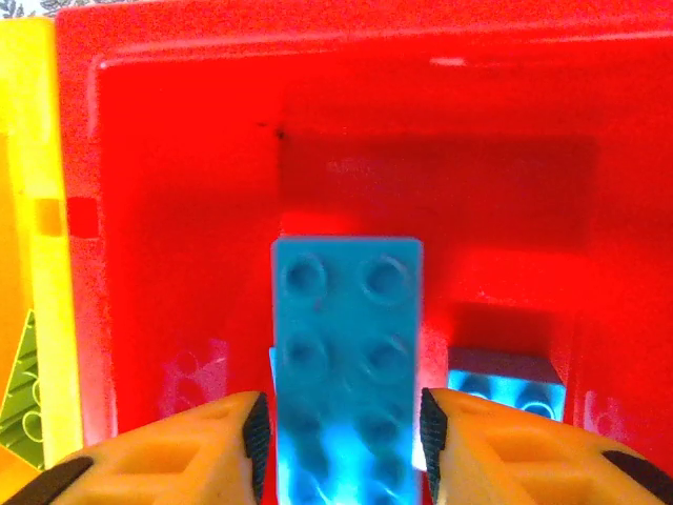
> Suppose a robot labels objects in order along a horizontal pass, and the blue brick at (347, 294) gets an earlier label than the long green lego at (19, 412). Did it start at the left or right? Format: JSON
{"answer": "right"}
> Rotate the picture 90 degrees clockwise. Does the blue brick at (347, 294) end up above or below the long green lego at (19, 412)? Format: JSON
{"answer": "below"}
> If the picture loses rows of pixels from its bottom, does the long green lego at (19, 412) outlast the blue brick at (347, 294)? Format: JSON
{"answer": "no"}
